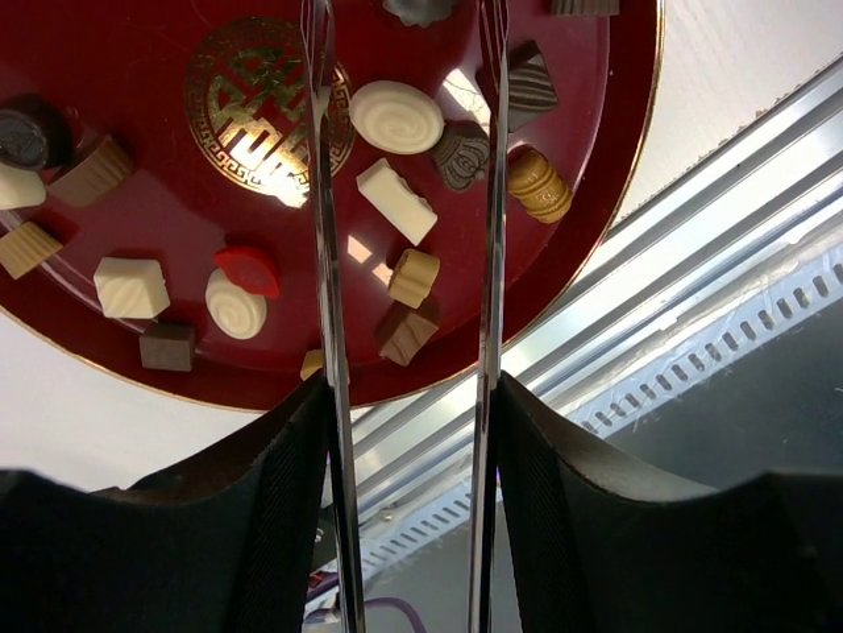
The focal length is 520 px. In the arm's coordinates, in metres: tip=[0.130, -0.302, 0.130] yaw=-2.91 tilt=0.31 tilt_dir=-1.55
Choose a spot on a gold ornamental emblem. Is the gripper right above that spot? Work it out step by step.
Gold ornamental emblem: at (268, 103)
Spot straight below the gripper: (396, 227)
Gap right in the picture ≈ -0.051 m
Gap up in the picture ≈ 0.056 m
Picture right, in the arm's axes = (cos(yaw), sin(yaw)) = (cos(-2.91), sin(-2.91)) = (-0.973, -0.230)
Picture up, in the arm's axes = (-sin(yaw), cos(yaw)) = (0.230, -0.973)
Move = gap right × picture right + gap up × picture up = -0.051 × (-0.973, -0.230) + 0.056 × (0.230, -0.973) = (0.063, -0.043) m
Target = tip + move = (0.130, -0.302) + (0.063, -0.043) = (0.193, -0.345) m
Distance to move = √(0.063² + (-0.043)²) = 0.076 m
Lined up (within 0.02 m)? 0.076 ≥ 0.02, so no
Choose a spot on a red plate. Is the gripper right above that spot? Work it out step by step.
Red plate: at (145, 224)
Spot straight below the gripper: (396, 227)
Gap right in the picture ≈ -0.115 m
Gap up in the picture ≈ 0.004 m
Picture right, in the arm's axes = (cos(yaw), sin(yaw)) = (cos(-2.91), sin(-2.91)) = (-0.973, -0.230)
Picture up, in the arm's axes = (-sin(yaw), cos(yaw)) = (0.230, -0.973)
Move = gap right × picture right + gap up × picture up = -0.115 × (-0.973, -0.230) + 0.004 × (0.230, -0.973) = (0.113, 0.023) m
Target = tip + move = (0.130, -0.302) + (0.113, 0.023) = (0.243, -0.279) m
Distance to move = √(0.113² + 0.023²) = 0.115 m
Lined up (within 0.02 m)? 0.115 ≥ 0.02, so no
